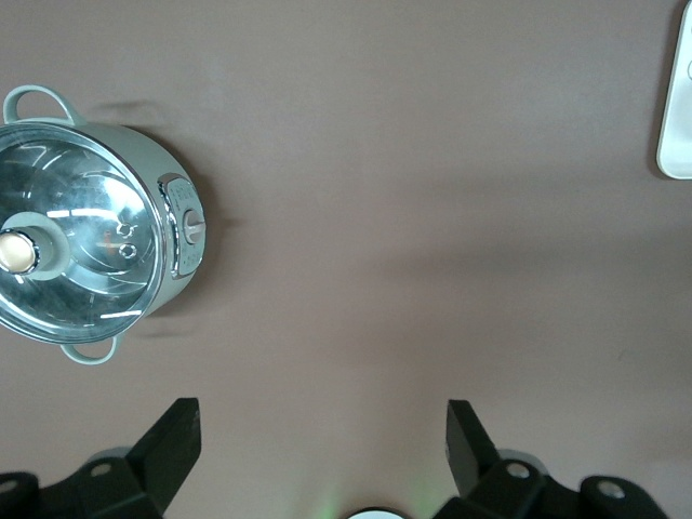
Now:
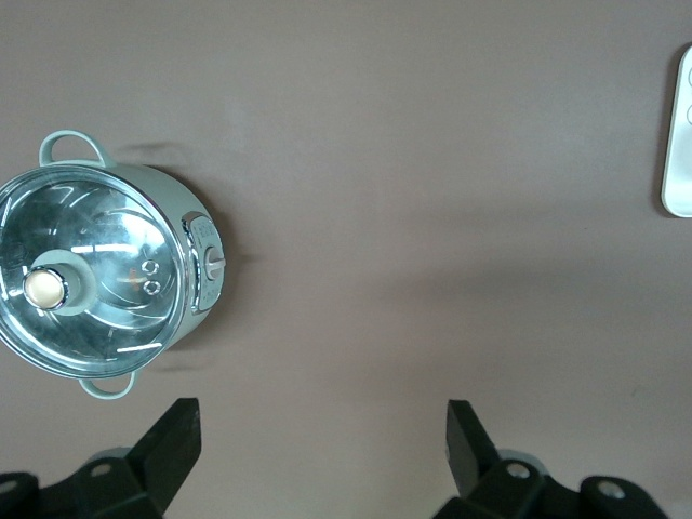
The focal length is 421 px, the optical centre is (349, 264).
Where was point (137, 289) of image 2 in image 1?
[113, 253]
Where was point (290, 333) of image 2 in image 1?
[275, 299]
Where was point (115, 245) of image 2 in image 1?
[93, 210]
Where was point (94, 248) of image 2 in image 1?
[71, 212]
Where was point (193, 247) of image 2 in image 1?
[170, 210]
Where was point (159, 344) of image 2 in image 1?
[139, 310]
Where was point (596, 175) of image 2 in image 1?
[590, 135]
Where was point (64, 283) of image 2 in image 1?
[35, 247]
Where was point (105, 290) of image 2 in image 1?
[84, 254]
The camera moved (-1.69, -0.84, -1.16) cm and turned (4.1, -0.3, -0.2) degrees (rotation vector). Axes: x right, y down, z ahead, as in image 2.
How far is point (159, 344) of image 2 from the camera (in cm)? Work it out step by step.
Same point in image 1: (139, 310)
Lens distortion: small
Corrected for the turn = (139, 310) rotated by (-4.1, 0.3, 0.2) degrees = (139, 340)
Shift in x = 139 - 159 = -20 px
Pixels from centre = 139 - 349 = -210 px
Depth = (focal length * move right - pixels from centre * move ahead) / shift = (421 * (-1.69) - (-210) * (-1.16)) / (-20) = (-711.49 - 243.6) / (-20) = -955.09 / (-20) = 47.8 cm
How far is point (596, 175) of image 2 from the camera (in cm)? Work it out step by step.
Same point in image 1: (590, 135)
Lens distortion: small
Corrected for the turn = (590, 135) rotated by (-4.1, 0.3, 0.2) degrees = (589, 168)
Shift in x = 589 - 596 = -7 px, too small to triangulate
Depth by eye: about 55.4 cm
